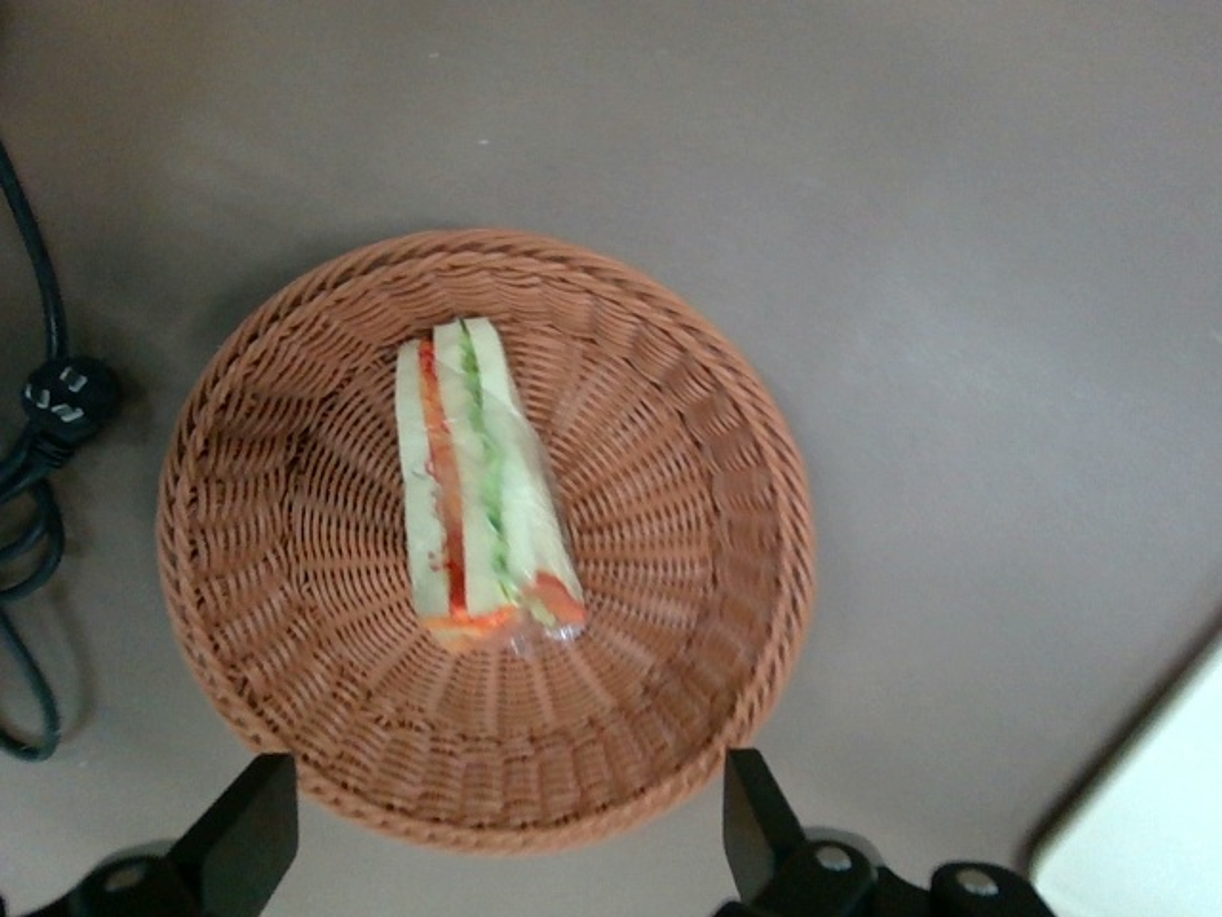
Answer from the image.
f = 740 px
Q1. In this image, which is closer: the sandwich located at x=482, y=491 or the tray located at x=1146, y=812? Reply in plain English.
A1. Of the tray located at x=1146, y=812 and the sandwich located at x=482, y=491, the one nearer the lens is the sandwich.

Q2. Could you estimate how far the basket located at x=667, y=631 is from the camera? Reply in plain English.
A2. Looking through the camera, the basket located at x=667, y=631 is about 0.379m away.

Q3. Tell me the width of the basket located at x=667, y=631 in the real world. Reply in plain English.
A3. The real-world width of the basket located at x=667, y=631 is close to 0.290m.

